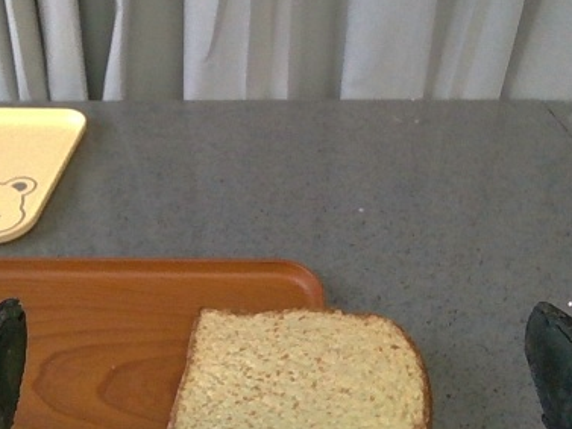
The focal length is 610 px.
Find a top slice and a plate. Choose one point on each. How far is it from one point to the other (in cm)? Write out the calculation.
Top slice: pixel (298, 399), depth ~ 34.1 cm
Plate: pixel (110, 320), depth ~ 42.5 cm
Offset in the image plane ~ 12.5 cm
Depth offset = 42.5 - 34.1 = 8.4 cm
Total distance = sqrt(offset in the image plane**2 + depth offset**2) = sqrt(12.5**2 + 8.4**2) = 15.1 cm
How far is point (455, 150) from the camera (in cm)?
61.4
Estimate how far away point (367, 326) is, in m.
0.374
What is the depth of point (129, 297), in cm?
44.4
